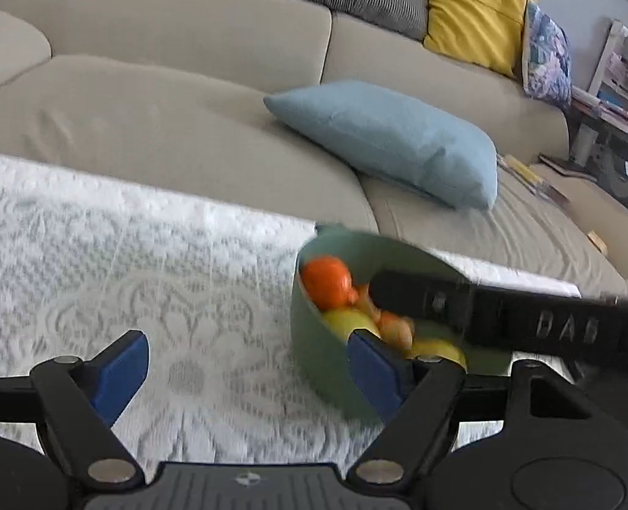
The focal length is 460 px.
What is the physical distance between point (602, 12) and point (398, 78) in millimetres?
1090

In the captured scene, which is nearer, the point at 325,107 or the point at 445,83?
the point at 325,107

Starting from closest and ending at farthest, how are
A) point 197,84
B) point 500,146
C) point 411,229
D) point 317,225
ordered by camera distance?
point 317,225, point 411,229, point 197,84, point 500,146

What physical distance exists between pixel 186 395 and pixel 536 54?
5.041 ft

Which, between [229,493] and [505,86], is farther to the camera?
[505,86]

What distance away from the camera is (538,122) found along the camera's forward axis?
56.64 inches

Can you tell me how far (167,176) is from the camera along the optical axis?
582 millimetres

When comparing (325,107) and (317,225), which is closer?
(317,225)

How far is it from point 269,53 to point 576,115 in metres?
1.217

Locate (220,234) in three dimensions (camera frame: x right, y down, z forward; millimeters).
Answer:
(-104, -23, 501)

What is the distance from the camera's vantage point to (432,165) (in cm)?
77.0

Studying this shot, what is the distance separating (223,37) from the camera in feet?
3.641

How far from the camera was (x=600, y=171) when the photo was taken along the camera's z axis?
5.039ft

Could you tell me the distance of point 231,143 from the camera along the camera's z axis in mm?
717

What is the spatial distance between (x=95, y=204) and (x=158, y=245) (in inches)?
3.87

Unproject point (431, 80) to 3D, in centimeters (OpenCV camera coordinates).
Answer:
(37.2, -52.4, 130.1)

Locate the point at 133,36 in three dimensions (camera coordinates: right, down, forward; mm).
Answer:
(-465, -580, 1043)

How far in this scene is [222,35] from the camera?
1.108m

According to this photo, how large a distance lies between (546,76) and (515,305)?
1.554 meters

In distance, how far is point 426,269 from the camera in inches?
17.64

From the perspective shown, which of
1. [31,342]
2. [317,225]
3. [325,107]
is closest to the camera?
[31,342]

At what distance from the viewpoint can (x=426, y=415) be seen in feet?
0.264

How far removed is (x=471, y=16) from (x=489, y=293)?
142.9 centimetres
